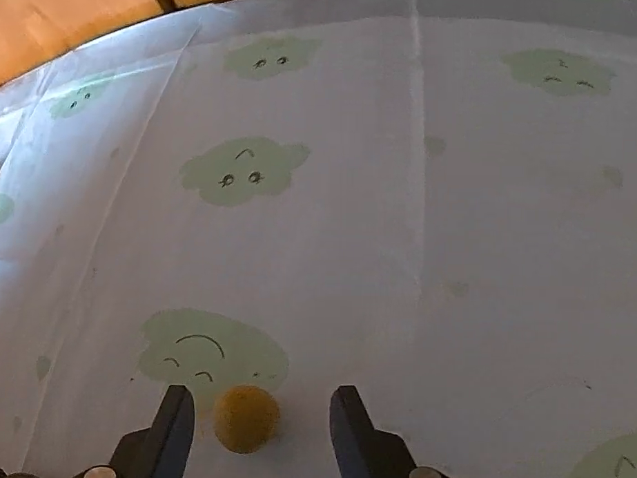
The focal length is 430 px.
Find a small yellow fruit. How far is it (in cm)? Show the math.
Position in the image: (247, 417)
Edges: (213, 419), (279, 419)
Span in pixels = 279 - 213 = 66 px
Actual span ≈ 2.3 cm
Depth = focal length × actual span / span in pixels = 430 × 2.3 / 66 = 15.0 cm
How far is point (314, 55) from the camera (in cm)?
23.0
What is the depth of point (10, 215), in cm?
26.7
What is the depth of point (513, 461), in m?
0.117
